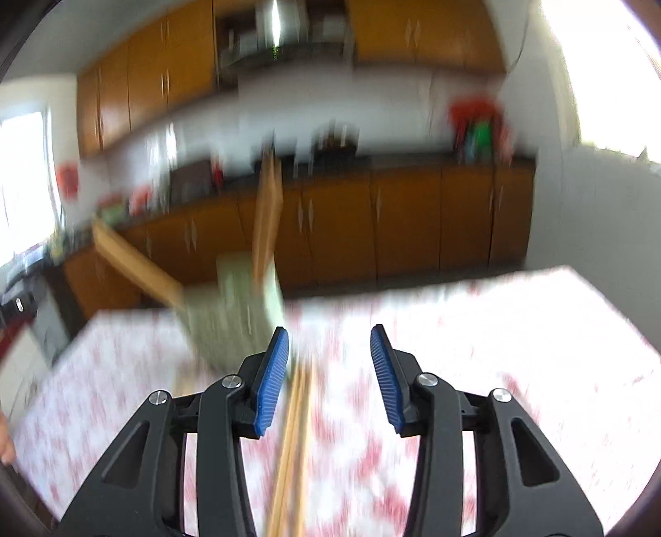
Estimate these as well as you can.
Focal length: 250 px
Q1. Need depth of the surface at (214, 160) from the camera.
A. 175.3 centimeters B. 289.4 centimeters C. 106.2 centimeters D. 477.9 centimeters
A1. A

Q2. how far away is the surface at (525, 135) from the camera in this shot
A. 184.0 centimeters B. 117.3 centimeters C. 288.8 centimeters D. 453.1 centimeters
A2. B

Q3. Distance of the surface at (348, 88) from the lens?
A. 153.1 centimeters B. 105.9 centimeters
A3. A

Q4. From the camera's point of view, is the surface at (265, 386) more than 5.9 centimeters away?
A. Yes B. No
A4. A

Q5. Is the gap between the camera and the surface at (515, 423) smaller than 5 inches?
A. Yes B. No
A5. A

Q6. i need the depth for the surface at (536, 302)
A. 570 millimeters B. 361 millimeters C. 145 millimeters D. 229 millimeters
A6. B

